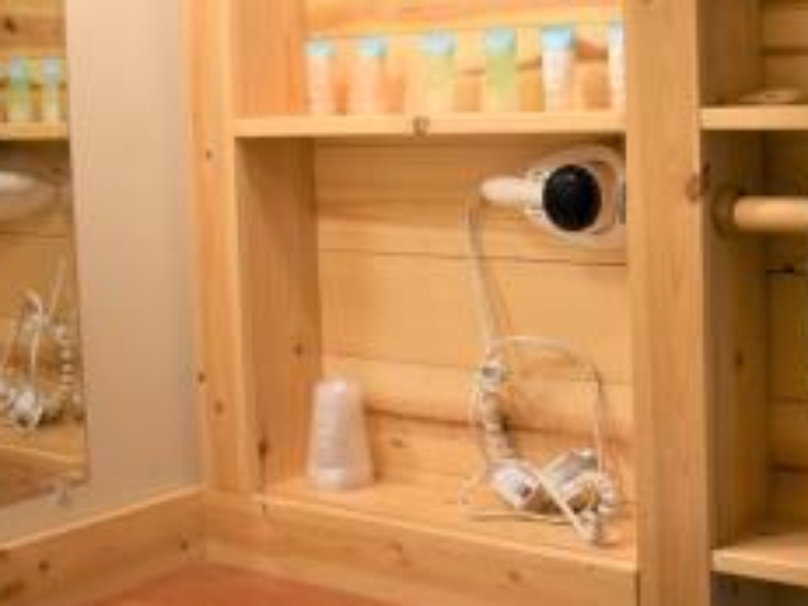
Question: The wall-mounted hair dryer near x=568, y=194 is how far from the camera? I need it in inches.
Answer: Around 80.5 inches

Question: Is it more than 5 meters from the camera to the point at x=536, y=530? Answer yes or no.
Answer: No

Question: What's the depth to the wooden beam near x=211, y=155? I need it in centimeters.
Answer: Around 226.1 centimeters

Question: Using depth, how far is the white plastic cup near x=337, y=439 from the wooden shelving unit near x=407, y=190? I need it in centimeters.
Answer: Around 30.0 centimeters

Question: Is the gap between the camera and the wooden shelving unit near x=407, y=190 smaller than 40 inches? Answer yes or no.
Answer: No

